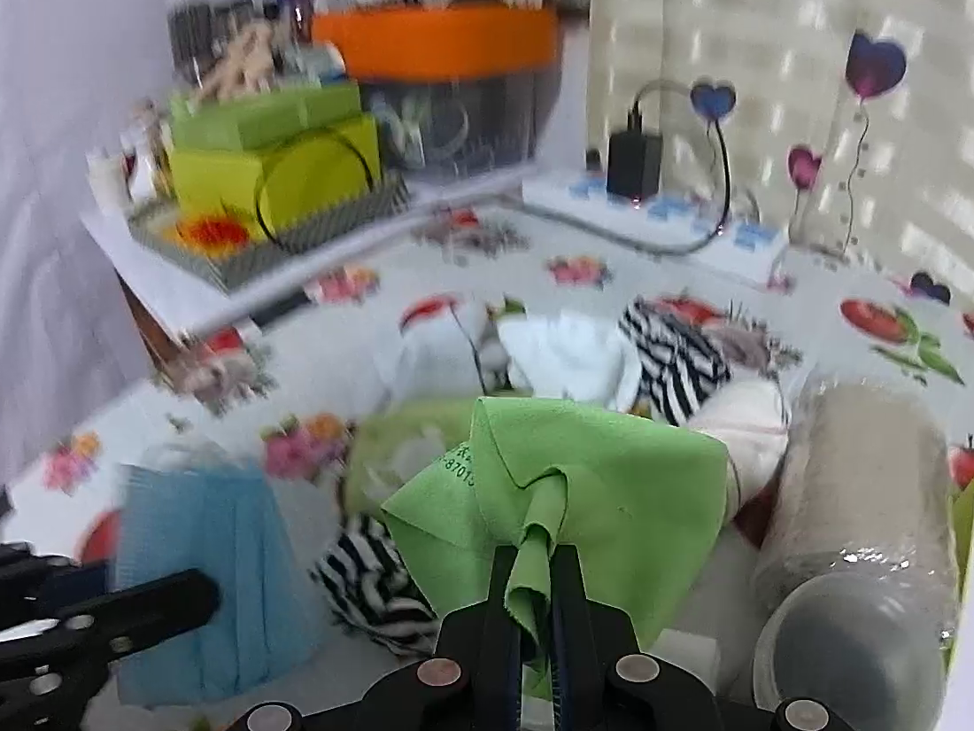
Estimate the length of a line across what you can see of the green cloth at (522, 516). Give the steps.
Physical size ≈ 7.7 cm
Endpoints: (402, 487), (704, 560)
Size in the image = √((704 - 402)² + (560 - 487)²) = 311 px
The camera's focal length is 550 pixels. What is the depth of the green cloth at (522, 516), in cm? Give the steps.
Distance from the camera = focal length · physical size / size in the image = 550 · 7.7 / 311 = 13.6 cm
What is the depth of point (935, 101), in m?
0.30
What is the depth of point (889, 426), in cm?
19.9
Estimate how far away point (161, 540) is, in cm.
14.0
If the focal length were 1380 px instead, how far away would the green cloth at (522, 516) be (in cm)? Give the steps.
Distance from the camera = focal length · physical size / size in the image = 1380 · 7.7 / 311 = 34.2 cm
